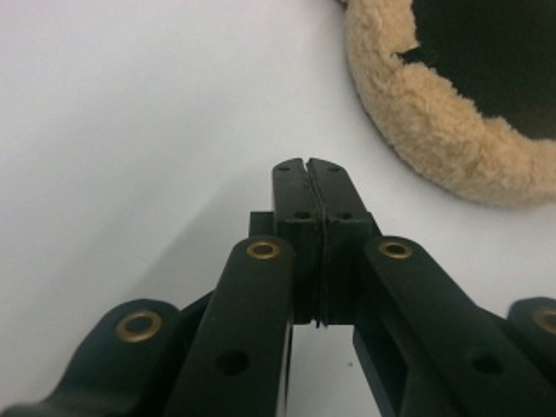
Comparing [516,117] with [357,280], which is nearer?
[357,280]

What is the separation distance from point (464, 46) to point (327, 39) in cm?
5.7

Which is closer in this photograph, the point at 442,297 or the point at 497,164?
the point at 442,297

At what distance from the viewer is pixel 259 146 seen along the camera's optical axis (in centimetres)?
14.3

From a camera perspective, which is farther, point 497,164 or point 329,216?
point 497,164

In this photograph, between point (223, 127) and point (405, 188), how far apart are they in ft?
0.248

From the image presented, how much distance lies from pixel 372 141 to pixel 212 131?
0.064 m

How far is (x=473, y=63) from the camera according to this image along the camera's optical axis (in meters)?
0.143

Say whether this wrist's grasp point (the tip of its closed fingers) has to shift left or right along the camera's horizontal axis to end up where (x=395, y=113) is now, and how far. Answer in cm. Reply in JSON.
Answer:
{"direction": "right", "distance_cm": 3.8}

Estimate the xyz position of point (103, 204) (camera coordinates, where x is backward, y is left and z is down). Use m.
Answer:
(-0.125, 0.058, -0.001)

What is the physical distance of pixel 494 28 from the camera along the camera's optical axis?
15.2cm

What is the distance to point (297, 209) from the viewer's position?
88 mm

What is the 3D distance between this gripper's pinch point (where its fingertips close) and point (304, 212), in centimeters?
2.1

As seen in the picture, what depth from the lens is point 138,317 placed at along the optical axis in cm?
6.2

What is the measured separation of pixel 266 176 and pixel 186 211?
0.104ft

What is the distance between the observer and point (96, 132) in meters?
0.132

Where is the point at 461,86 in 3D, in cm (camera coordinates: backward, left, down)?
(-13.8, -6.8, -4.5)

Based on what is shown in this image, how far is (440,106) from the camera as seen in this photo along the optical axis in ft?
0.441

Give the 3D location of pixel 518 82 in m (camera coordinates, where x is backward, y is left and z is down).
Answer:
(-0.144, -0.093, -0.049)

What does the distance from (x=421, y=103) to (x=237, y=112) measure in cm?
6.8

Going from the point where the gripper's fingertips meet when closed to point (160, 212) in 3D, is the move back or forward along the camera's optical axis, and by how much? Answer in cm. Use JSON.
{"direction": "forward", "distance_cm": 2.0}

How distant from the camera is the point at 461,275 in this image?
143mm

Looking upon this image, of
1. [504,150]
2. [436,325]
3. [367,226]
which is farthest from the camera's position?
[504,150]

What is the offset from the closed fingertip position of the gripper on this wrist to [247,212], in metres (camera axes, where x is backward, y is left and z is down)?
(-0.026, 0.016, 0.006)

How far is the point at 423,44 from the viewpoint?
0.467 ft

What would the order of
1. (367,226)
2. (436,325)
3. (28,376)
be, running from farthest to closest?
(28,376), (367,226), (436,325)

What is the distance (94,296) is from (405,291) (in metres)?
0.093
